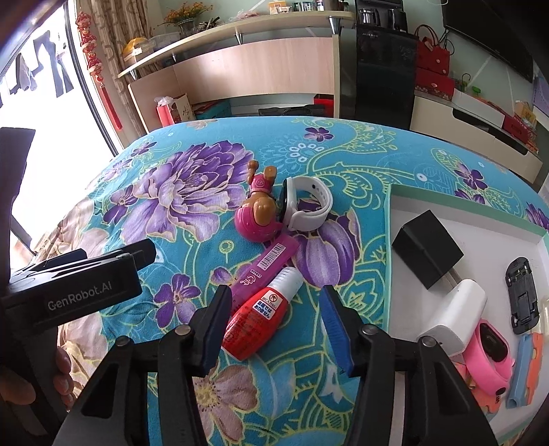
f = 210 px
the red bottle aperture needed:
1 in
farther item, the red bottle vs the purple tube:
the purple tube
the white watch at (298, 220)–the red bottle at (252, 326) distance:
4 in
